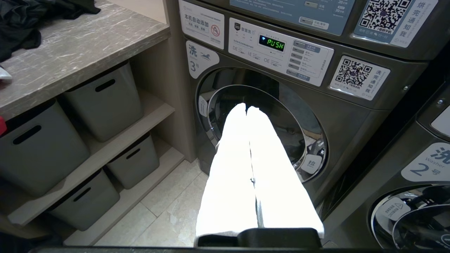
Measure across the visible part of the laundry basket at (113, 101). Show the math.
Real size ≈ 23.2 cm
Endpoints: (80, 118), (136, 90)
Size in pixels = sqrt((136 - 80)^2 + (118 - 90)^2) = 63 px
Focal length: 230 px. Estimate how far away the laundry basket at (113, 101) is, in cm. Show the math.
Distance from the camera = focal length * real size / size in pixels = 230 * 23.2 / 63 = 84.7 cm
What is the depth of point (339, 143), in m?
0.66
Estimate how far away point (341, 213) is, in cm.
86.7
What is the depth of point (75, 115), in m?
0.87
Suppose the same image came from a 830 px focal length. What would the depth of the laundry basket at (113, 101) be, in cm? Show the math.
Distance from the camera = focal length * real size / size in pixels = 830 * 23.2 / 63 = 305.7 cm
